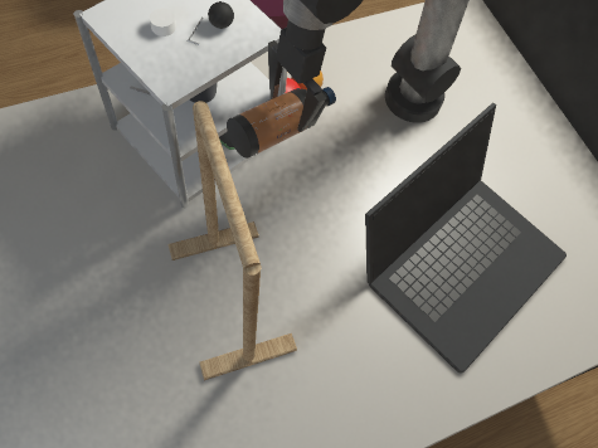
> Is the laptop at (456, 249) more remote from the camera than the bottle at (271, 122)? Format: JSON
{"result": true}
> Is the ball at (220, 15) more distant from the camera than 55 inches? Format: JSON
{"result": false}
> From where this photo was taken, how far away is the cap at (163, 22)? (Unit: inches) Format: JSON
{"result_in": 36.1}
